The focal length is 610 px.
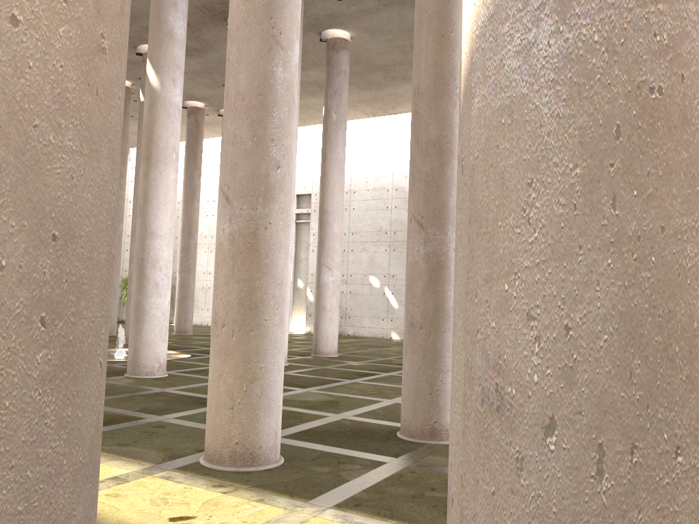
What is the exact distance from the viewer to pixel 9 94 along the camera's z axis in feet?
5.82

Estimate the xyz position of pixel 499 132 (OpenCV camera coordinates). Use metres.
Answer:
(0.42, -0.36, 1.70)

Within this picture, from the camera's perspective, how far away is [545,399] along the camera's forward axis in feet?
5.08

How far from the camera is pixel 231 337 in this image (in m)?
6.19

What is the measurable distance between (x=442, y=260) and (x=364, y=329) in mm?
22250

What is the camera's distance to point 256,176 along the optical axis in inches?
247

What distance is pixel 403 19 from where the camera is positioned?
735 inches

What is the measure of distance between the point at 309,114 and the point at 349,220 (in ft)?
18.5

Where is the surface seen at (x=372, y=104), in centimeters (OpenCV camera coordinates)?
(101, -698, 2673)

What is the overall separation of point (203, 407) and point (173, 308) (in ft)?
91.8

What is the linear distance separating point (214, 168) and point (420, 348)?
29753 mm

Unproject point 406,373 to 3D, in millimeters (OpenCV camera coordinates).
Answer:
(745, 1458, 7910)

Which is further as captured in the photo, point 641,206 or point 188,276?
point 188,276

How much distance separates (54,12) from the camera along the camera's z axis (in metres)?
1.86

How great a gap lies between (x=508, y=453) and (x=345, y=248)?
29078mm

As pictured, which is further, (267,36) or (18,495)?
(267,36)

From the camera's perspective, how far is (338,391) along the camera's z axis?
11725 millimetres

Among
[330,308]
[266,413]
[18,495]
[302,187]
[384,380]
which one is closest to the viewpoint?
[18,495]

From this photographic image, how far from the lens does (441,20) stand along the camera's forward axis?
26.3ft

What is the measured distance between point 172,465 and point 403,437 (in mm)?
3002

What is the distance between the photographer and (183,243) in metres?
27.0

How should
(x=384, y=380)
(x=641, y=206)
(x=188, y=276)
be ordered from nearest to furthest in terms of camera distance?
(x=641, y=206), (x=384, y=380), (x=188, y=276)

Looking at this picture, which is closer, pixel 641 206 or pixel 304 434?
pixel 641 206
